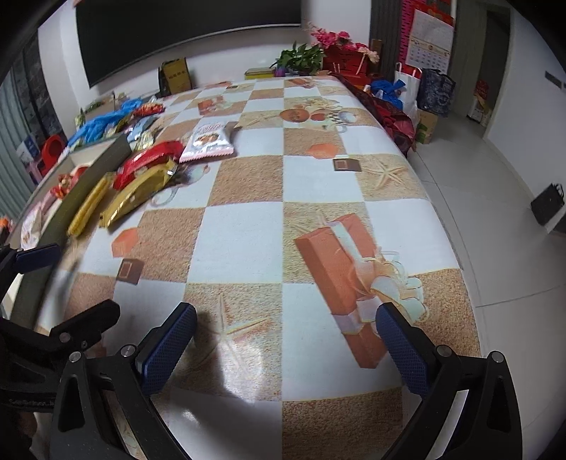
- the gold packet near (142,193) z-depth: 165 millimetres
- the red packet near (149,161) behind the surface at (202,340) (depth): 80 millimetres
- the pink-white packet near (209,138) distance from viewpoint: 200 millimetres
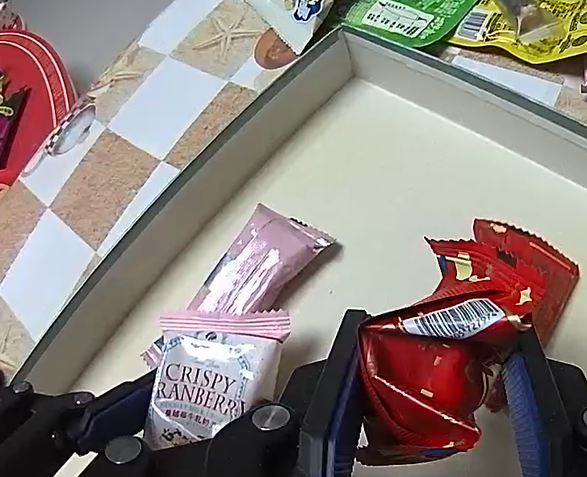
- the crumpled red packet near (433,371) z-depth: 94 millimetres
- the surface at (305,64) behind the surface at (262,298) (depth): 38 millimetres
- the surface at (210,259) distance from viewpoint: 236 millimetres
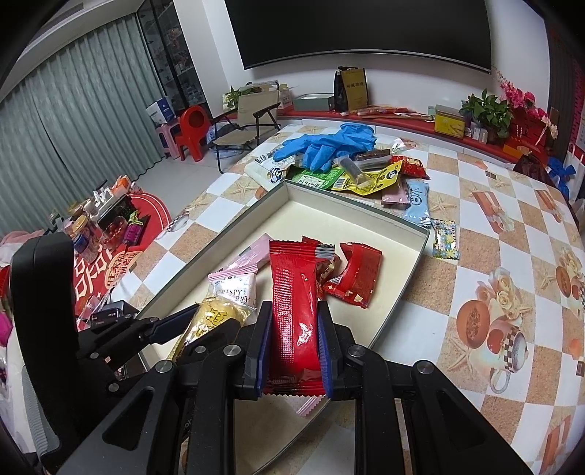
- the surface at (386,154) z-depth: 351 millimetres
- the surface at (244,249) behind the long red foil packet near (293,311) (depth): 175 millimetres
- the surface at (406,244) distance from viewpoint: 233 millimetres
